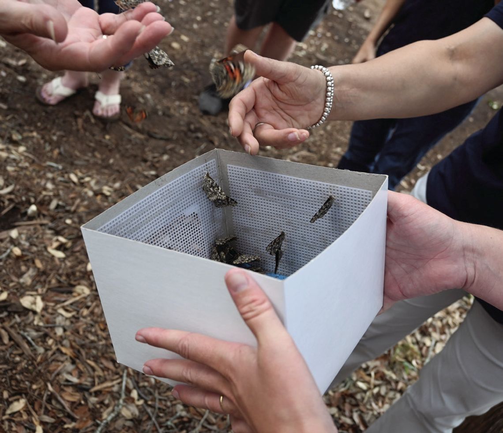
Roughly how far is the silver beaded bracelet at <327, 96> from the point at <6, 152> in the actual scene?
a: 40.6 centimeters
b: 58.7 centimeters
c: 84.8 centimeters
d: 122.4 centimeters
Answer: b: 58.7 centimeters
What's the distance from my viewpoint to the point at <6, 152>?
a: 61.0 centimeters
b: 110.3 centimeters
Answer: b: 110.3 centimeters
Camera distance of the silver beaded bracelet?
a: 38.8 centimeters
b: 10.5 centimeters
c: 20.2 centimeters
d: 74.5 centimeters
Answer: d: 74.5 centimeters
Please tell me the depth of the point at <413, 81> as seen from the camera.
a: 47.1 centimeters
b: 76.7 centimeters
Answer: b: 76.7 centimeters
